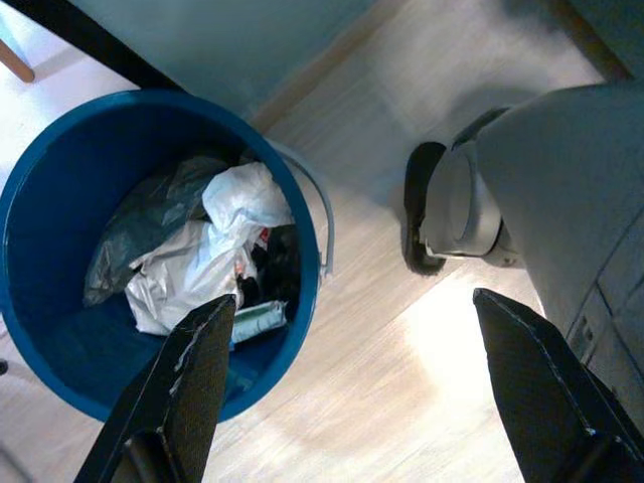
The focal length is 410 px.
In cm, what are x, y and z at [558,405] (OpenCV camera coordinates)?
(4.2, 3.0, 7.3)

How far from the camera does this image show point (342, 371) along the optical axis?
2.026 feet

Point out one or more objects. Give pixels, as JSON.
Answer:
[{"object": "bin", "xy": [60, 201]}]

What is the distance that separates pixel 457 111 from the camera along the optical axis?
577mm

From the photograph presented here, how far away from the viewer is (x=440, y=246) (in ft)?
1.237

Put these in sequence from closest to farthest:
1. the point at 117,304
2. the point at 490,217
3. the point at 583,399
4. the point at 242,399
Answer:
the point at 583,399 < the point at 490,217 < the point at 242,399 < the point at 117,304

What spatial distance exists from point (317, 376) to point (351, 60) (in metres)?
0.470

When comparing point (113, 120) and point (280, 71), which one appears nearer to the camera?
point (113, 120)

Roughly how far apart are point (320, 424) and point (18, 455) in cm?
49.2

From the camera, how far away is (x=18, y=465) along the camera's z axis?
25.96 inches

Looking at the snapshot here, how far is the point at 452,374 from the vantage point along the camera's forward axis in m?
0.611

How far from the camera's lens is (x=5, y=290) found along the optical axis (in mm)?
369

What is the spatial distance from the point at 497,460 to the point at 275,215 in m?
0.511

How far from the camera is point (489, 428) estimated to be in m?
0.613

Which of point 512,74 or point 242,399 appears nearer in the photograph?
point 242,399

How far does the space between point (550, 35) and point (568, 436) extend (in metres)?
0.644

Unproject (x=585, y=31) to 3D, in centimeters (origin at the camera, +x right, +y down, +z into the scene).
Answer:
(35.5, -28.5, 55.7)

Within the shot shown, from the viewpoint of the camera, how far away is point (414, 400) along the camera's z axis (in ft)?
2.019
